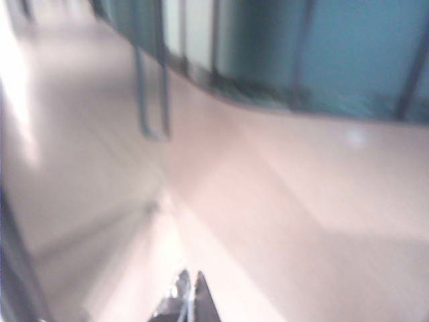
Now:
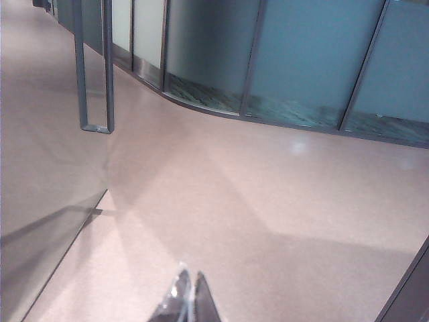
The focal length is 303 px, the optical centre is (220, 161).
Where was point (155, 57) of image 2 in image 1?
[205, 58]
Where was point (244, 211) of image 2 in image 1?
[296, 207]
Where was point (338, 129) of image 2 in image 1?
[399, 118]
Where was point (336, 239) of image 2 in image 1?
[395, 236]
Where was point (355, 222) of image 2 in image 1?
[417, 218]
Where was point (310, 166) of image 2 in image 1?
[366, 159]
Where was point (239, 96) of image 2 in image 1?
[289, 92]
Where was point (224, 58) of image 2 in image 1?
[273, 53]
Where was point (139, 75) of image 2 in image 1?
[191, 76]
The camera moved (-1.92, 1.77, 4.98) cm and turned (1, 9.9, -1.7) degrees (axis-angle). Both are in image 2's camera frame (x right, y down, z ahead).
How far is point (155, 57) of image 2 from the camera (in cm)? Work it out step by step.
Match in image 1: (205, 58)
Lens distortion: small
With the camera's turn undone = (205, 58) rotated by (-1, -9.9, 1.7) degrees = (155, 60)
Disparity in y = 60 - 57 = 3 px, too small to triangulate
Depth ≈ 316.0 cm
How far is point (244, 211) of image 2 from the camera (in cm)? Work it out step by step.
Match in image 1: (296, 207)
Lens distortion: small
With the camera's turn undone = (296, 207) rotated by (-1, -9.9, 1.7) degrees = (241, 213)
Disparity in x = 241 - 244 = -3 px, too small to triangulate
Depth ≈ 166.4 cm
